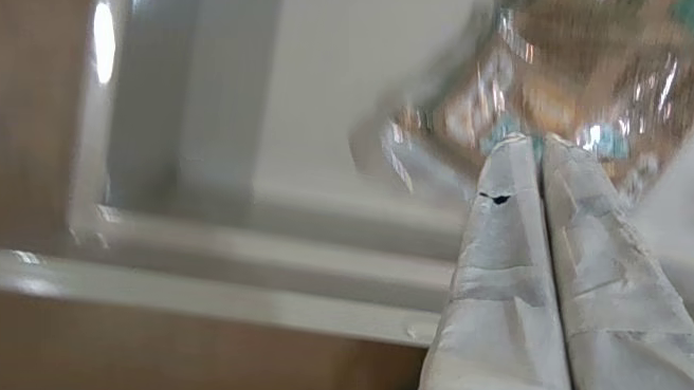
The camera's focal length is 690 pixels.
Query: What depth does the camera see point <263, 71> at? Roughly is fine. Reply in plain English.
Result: The distance from the camera to point <263, 71> is 23 in.
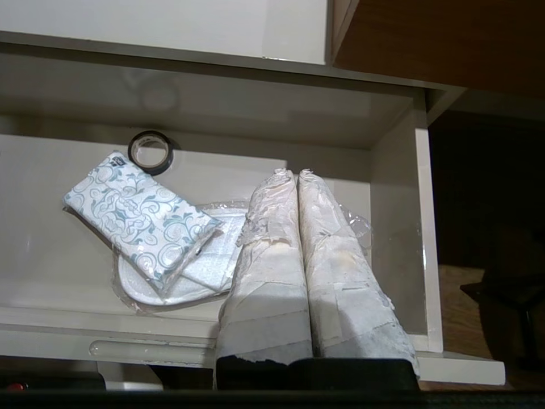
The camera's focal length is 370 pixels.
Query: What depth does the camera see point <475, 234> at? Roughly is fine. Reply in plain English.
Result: The distance from the camera to point <475, 234> is 40 in.
